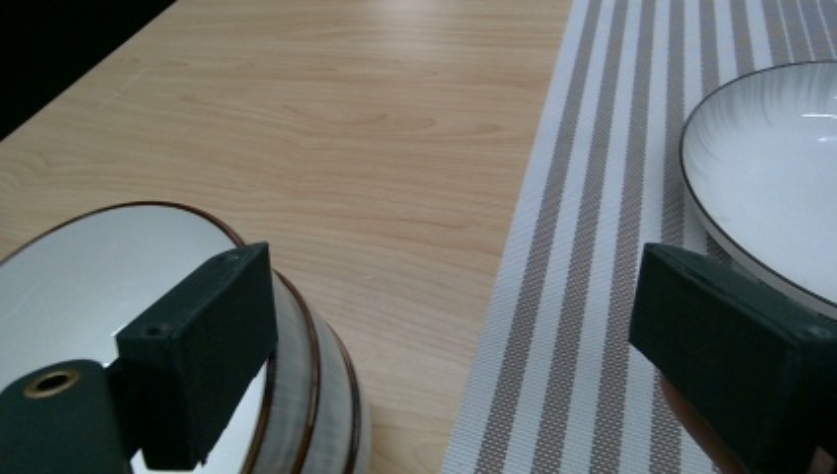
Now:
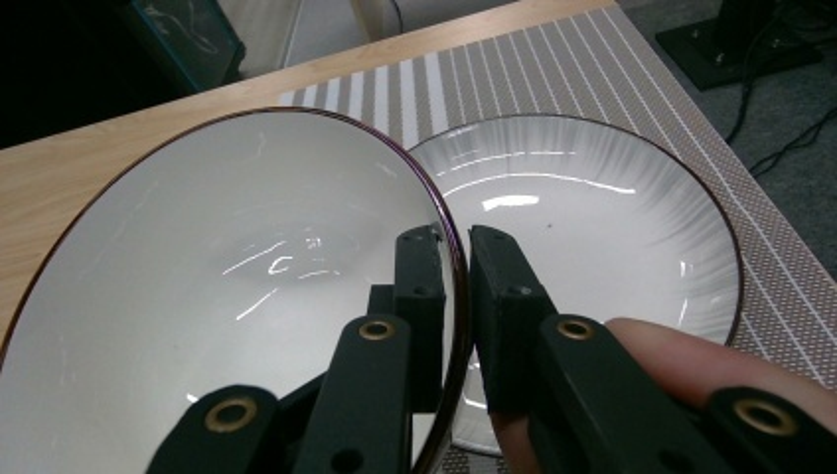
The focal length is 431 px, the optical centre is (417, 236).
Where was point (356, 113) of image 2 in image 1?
[662, 31]
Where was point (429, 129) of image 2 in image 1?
[749, 64]
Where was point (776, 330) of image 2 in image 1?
out of view
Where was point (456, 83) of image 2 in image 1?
[785, 30]
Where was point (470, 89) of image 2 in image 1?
[802, 39]
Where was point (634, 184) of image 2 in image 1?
out of view
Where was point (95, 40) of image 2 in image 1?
out of view
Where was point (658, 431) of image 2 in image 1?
on the gripper
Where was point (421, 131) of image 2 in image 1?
[740, 64]
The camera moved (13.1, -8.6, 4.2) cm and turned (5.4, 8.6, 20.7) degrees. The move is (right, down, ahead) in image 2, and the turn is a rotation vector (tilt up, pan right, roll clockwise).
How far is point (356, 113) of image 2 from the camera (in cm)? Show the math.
In image 1: (662, 31)
Lens distortion: small
With the camera's turn undone = (662, 31) rotated by (-5.4, -8.6, -20.7) degrees = (505, 34)
Shift in x = 505 - 356 = 149 px
Pixels from centre = 505 - 417 = 88 px
Depth = (focal length * move right - pixels from centre * move ahead) / shift = (431 * 13.1 - 88 * 4.2) / 149 = (5646.1 - 369.6) / 149 = 5276.5 / 149 = 35.4 cm
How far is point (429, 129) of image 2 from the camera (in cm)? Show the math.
In image 1: (749, 64)
Lens distortion: small
With the camera's turn undone = (749, 64) rotated by (-5.4, -8.6, -20.7) degrees = (584, 39)
Shift in x = 584 - 429 = 155 px
Pixels from centre = 584 - 417 = 167 px
Depth = (focal length * move right - pixels from centre * move ahead) / shift = (431 * 13.1 - 167 * 4.2) / 155 = (5646.1 - 701.4) / 155 = 4944.7 / 155 = 31.9 cm
